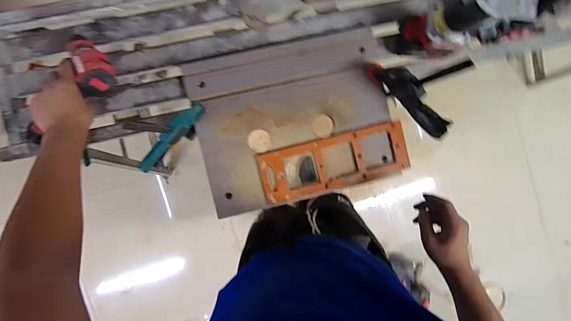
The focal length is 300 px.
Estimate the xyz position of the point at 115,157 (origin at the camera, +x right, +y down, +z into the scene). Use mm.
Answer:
(-518, -9, 916)

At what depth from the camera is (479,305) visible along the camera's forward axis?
474 millimetres

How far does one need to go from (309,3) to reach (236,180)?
404 millimetres

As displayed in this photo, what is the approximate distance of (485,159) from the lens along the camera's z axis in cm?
161.4

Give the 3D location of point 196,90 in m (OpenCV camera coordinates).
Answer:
(-0.185, -0.146, 0.626)

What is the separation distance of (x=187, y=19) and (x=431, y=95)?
1.48 meters

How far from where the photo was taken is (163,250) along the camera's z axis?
1482 mm

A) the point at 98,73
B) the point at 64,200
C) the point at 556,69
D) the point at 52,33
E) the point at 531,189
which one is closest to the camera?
the point at 64,200

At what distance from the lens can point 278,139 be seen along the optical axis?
0.64 meters

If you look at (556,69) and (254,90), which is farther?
(556,69)

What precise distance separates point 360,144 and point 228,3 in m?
0.41

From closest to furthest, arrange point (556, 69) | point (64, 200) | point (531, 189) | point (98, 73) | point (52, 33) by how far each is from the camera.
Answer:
point (64, 200) → point (98, 73) → point (52, 33) → point (556, 69) → point (531, 189)

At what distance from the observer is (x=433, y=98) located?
1.68 meters

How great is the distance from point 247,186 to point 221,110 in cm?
17.0

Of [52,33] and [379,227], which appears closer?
[52,33]

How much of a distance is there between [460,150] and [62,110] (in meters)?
1.77

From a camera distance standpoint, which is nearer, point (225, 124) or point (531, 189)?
point (225, 124)

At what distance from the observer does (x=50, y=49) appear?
626 mm

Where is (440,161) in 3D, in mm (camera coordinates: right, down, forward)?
(904, 4, 1750)

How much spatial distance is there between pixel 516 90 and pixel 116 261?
210.8cm

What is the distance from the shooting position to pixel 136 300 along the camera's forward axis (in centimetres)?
144.0

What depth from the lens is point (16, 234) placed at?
34.9 centimetres

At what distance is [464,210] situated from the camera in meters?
1.77
